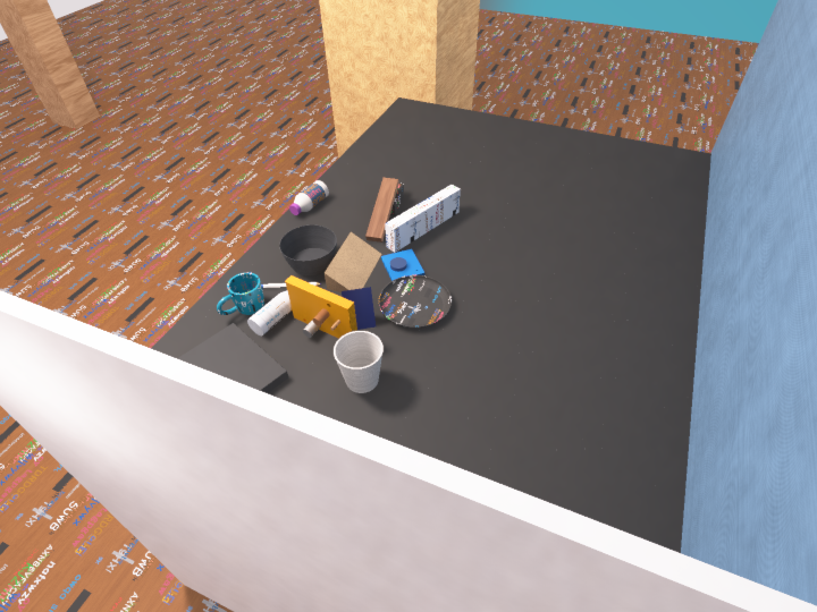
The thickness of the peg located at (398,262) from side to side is 4.0 cm.
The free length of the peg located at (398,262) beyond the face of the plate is 1.1 cm.
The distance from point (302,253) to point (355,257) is 14.7 cm.
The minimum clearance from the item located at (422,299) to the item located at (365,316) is 1.5 cm.
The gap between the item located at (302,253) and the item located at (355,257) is 0.9 cm.
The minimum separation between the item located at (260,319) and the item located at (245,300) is 2.1 cm.
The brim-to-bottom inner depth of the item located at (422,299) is 1.6 cm.
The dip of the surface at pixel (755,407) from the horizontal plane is 90°.
